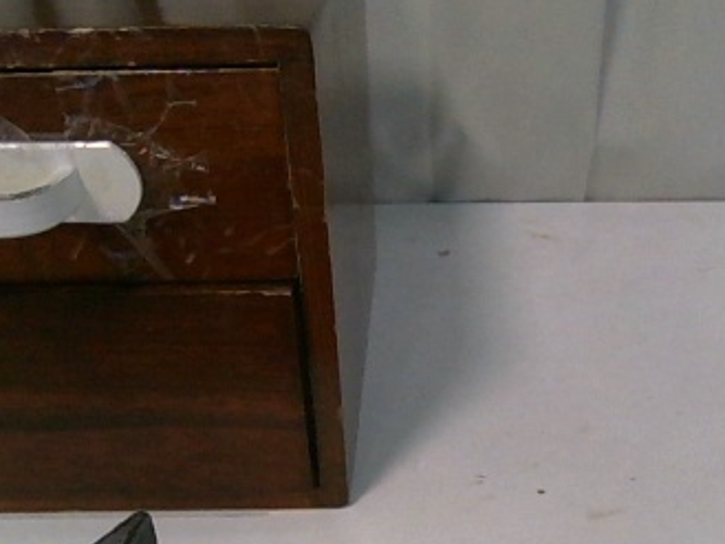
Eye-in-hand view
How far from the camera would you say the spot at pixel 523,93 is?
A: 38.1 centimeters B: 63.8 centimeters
B
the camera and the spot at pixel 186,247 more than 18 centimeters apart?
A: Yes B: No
A
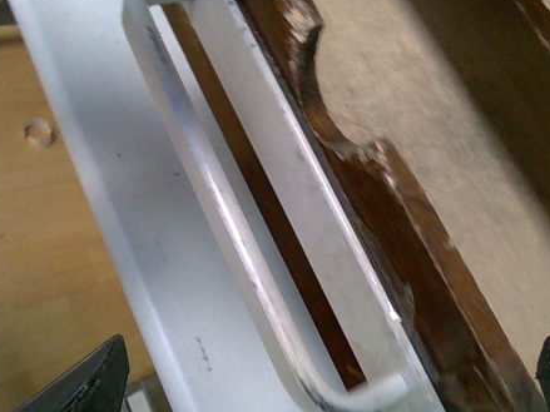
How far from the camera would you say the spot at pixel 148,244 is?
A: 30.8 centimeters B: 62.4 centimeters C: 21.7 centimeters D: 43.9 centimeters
A
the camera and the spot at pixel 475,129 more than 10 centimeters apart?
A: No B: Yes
B
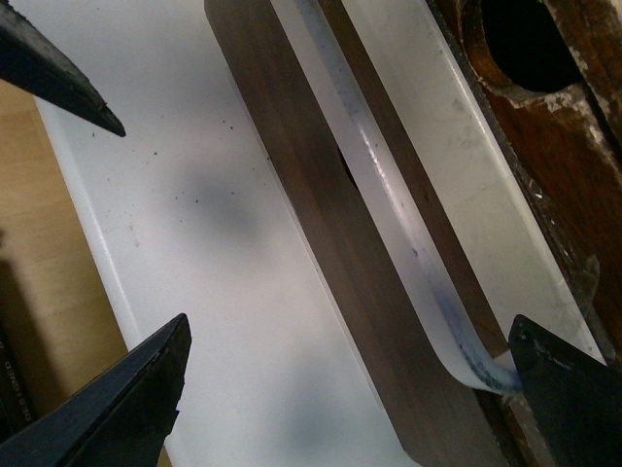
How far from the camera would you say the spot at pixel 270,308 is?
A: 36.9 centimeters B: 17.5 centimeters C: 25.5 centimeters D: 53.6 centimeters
C
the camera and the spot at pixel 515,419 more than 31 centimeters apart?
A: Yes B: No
B
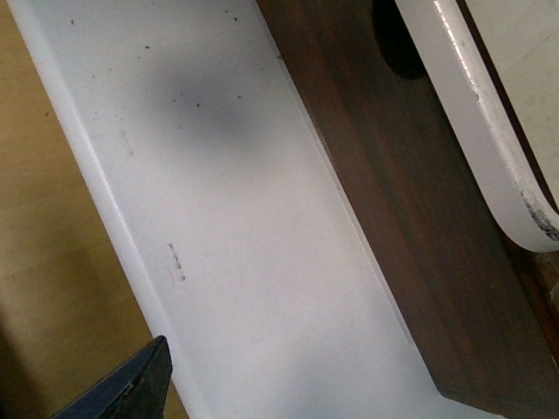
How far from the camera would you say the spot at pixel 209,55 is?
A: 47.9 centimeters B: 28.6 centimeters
B
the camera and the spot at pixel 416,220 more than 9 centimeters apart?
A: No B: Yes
B
